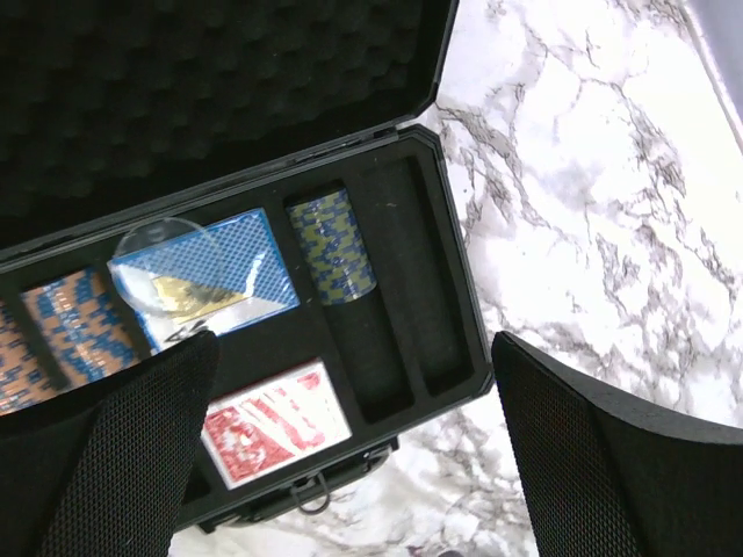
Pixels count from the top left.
Horizontally speaking, is the red-backed card deck right of the tool tip?
A: Yes
B: No
Answer: B
What is the separation between the fingertips and the black case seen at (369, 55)?
A: 7.0 in
B: 13.6 in
Answer: A
How far forward must the end effector still travel before its fingertips draw level with the red-backed card deck?
A: 1.8 in
B: 16.0 in
C: 7.7 in
D: 3.7 in
Answer: A
